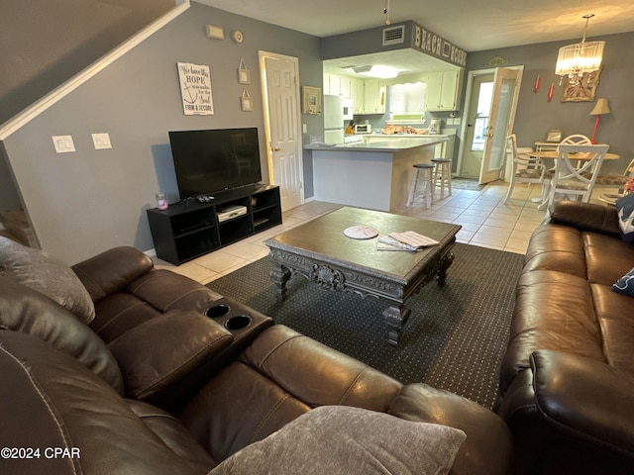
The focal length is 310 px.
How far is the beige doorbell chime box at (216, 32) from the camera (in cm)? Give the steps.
Opposite edges: (205, 30), (224, 34)
Actual size ~ 20.0 cm
Size in the image = sqrt((224 - 205)**2 + (34 - 30)**2) = 19 px
Distance = focal length * actual size / size in the image = 310 * 20.0 / 19 = 326.3 cm
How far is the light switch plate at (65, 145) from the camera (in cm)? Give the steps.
Opposite edges: (53, 144), (74, 144)
Actual size ~ 16.7 cm
Size in the image = 74 - 53 = 21 px
Distance = focal length * actual size / size in the image = 310 * 16.7 / 21 = 246.5 cm
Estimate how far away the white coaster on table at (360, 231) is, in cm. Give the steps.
Opposite edges: (343, 232), (378, 232)
Actual size ~ 25.4 cm
Size in the image = 378 - 343 = 35 px
Distance = focal length * actual size / size in the image = 310 * 25.4 / 35 = 225.0 cm
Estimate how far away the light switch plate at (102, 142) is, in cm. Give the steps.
Opposite edges: (92, 141), (110, 141)
Actual size ~ 16.0 cm
Size in the image = 110 - 92 = 18 px
Distance = focal length * actual size / size in the image = 310 * 16.0 / 18 = 275.6 cm
